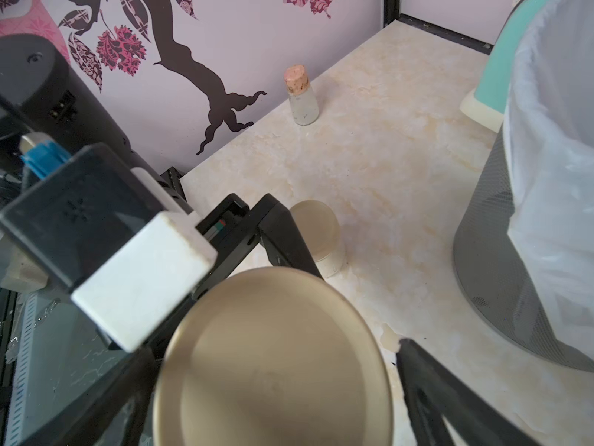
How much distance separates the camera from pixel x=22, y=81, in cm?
9.5cm
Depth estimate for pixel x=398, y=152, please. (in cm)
50.0cm
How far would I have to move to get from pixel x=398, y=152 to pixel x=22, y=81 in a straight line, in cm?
51.6cm
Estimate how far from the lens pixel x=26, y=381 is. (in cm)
50.5cm
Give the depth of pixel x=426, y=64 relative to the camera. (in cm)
57.6cm
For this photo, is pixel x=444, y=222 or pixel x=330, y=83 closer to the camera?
Pixel x=444, y=222
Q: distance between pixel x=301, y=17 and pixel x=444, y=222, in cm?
54.2cm
